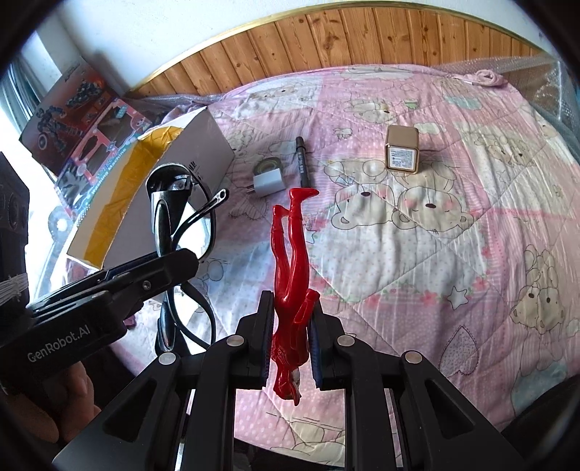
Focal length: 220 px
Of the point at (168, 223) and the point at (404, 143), the point at (168, 223) is higher.
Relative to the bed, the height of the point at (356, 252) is 0.0 centimeters.
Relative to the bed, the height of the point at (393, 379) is 13.4 centimeters.
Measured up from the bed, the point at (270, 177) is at 1.6 centimeters.
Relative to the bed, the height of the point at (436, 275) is 0.0 centimeters.
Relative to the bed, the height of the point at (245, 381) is 14.6 centimeters.
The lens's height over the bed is 22.0 centimeters.
